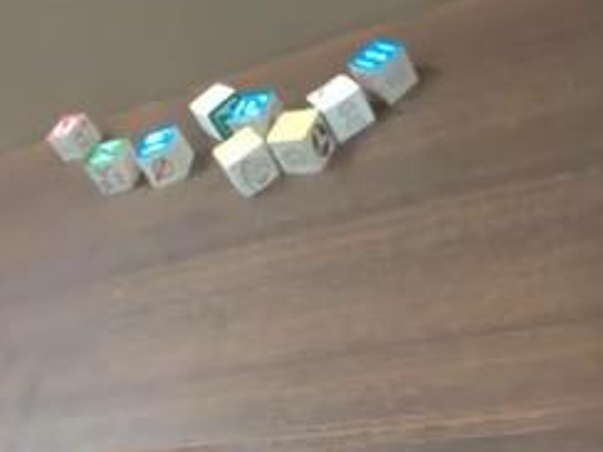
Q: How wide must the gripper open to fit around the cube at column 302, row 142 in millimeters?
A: About 39 millimetres.
